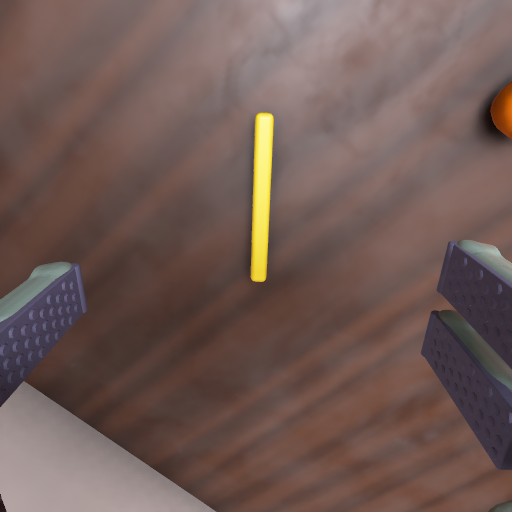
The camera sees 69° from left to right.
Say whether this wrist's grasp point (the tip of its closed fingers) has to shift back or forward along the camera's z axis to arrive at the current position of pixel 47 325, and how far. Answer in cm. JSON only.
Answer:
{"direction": "back", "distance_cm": 2.2}

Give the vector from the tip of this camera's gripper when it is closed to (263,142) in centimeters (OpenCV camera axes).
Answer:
(0.3, -7.4, 7.1)

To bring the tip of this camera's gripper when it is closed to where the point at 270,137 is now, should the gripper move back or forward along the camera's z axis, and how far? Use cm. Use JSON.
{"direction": "forward", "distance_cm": 7.0}

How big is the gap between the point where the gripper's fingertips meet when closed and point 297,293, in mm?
122

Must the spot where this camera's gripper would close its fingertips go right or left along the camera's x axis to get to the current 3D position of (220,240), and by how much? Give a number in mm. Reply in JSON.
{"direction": "left", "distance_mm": 23}

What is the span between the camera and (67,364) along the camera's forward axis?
27.6 cm

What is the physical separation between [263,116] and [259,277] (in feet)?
0.309

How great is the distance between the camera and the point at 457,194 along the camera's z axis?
0.721ft

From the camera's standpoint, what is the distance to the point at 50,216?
0.231 m

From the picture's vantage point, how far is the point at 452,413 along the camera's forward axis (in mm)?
287

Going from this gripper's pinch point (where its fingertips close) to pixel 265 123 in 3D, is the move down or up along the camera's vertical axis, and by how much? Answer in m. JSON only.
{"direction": "up", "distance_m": 0.083}

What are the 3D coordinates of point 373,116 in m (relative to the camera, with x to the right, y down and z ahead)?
(0.064, -0.076, 0.204)

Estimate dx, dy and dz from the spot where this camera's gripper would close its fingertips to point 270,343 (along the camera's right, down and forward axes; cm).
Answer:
(0.9, 4.9, 13.5)

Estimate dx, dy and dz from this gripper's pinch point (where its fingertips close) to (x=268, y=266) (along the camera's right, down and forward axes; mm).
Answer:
(7, -6, 111)

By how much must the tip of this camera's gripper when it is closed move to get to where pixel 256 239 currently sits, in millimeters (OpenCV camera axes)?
(0, -23, 93)

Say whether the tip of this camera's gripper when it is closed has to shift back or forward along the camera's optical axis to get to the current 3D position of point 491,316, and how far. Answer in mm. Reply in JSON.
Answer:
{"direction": "back", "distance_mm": 32}

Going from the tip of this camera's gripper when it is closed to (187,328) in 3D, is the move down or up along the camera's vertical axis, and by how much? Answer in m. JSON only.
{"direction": "down", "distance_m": 0.038}

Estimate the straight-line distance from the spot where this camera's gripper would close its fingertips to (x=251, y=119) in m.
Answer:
0.116
